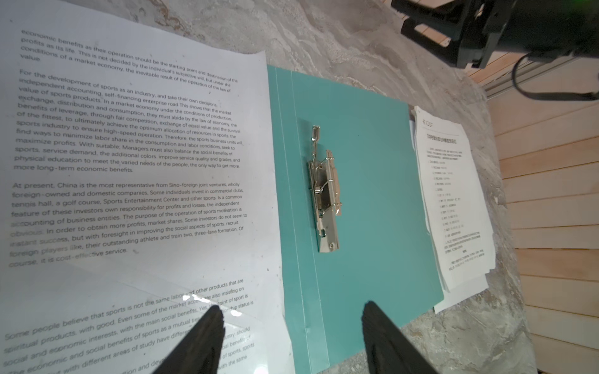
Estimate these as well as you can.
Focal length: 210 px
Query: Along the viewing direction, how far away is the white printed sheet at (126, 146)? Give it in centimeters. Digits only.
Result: 16
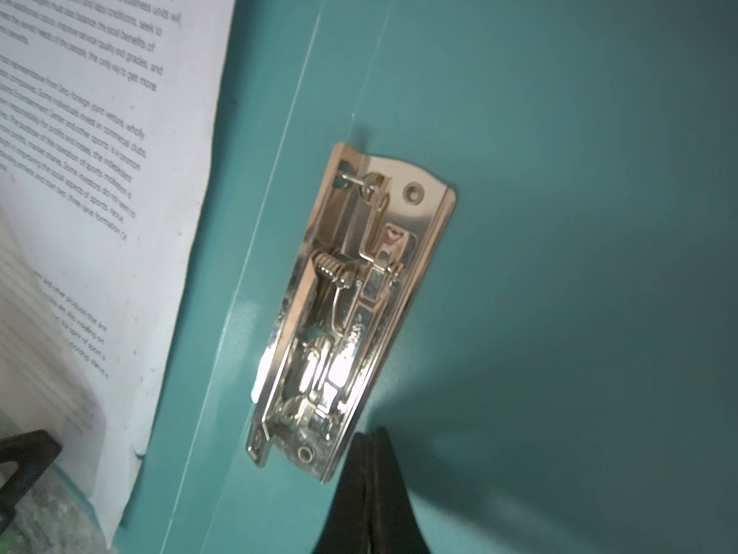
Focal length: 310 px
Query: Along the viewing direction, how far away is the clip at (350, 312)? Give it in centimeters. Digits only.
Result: 9
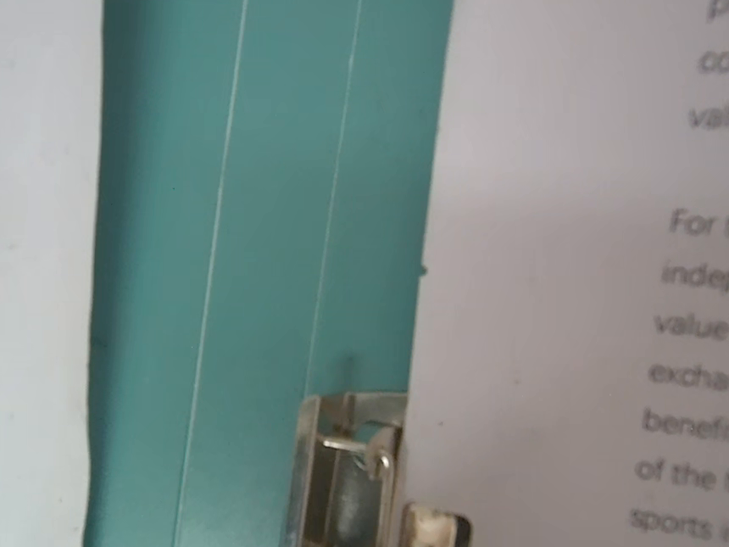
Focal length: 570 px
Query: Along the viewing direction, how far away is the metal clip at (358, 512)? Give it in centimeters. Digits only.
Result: 9
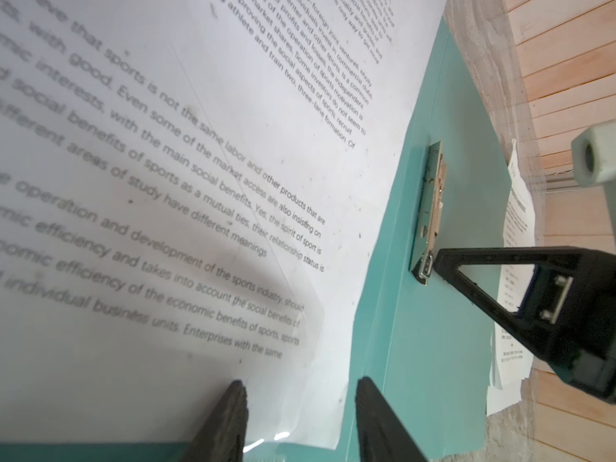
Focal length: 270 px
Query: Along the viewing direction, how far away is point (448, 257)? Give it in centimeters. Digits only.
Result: 20
